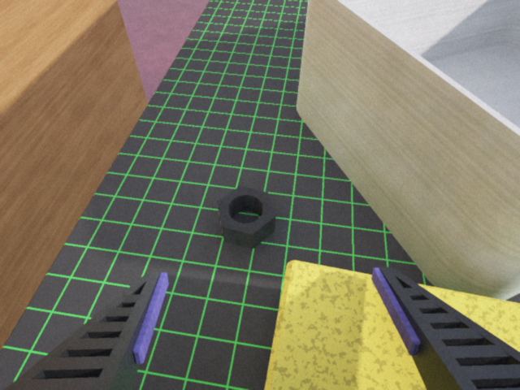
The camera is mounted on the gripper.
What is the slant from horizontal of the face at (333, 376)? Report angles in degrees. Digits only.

0

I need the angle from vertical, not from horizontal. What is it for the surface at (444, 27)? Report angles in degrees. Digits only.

0

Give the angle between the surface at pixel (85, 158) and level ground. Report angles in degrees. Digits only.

90

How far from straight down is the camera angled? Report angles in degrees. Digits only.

39

